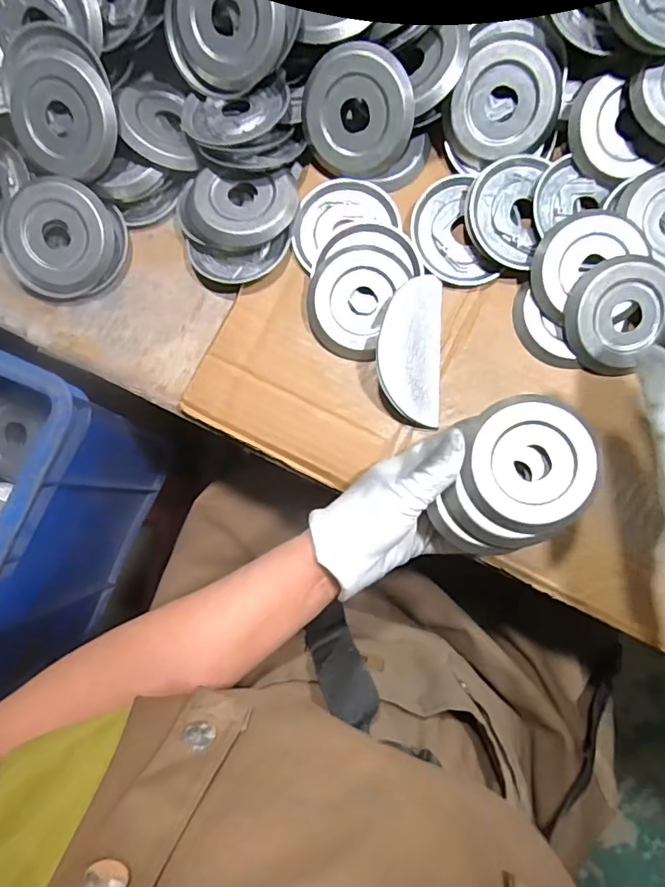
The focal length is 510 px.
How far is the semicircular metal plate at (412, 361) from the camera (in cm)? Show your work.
Opposite edges: (422, 275), (418, 427)
True size ≈ 11.6 cm
Size in the image = √((422 - 418)² + (427 - 275)²) = 152 px
Distance = focal length · true size / size in the image = 510 · 11.6 / 152 = 38.9 cm
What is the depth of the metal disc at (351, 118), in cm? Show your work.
Opposite edges: (359, 40), (359, 178)
True size ≈ 10.5 cm
Size in the image = 178 - 40 = 138 px
Distance = focal length · true size / size in the image = 510 · 10.5 / 138 = 38.8 cm
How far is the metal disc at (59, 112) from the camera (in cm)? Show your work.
Opposite edges: (41, 21), (78, 181)
True size ≈ 12.3 cm
Size in the image = √((78 - 41)² + (181 - 21)²) = 164 px
Distance = focal length · true size / size in the image = 510 · 12.3 / 164 = 38.2 cm
